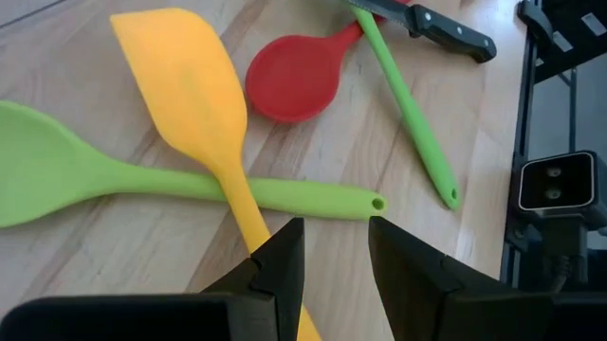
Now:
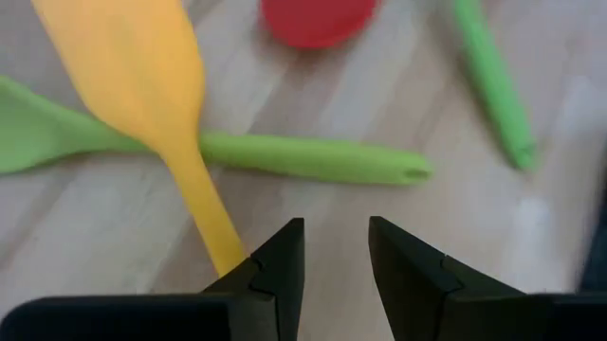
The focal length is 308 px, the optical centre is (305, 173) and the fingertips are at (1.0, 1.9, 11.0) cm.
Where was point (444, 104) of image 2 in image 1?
[391, 160]
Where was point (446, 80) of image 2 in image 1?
[392, 141]
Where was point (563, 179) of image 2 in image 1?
[481, 215]
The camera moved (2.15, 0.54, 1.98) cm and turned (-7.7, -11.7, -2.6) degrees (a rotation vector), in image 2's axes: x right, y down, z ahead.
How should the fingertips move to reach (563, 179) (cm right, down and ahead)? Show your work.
Same point in image 1: (481, 215)
Lens distortion: small
Without the rotation = (481, 215) rotated by (7.7, 11.7, 2.6) degrees = (572, 187)
Shift in x = 572 - 563 = 9 px, too small to triangulate
Depth by eye: about 16.8 cm
Right of the camera: about 14.3 cm
Down from the camera: about 0.3 cm
Offset = (right, down, depth) - fingertips = (14.3, 0.3, 16.8) - (1.0, 1.9, 11.0) = (13.3, -1.6, 5.8) cm
Is that point where the fingertips would close? no
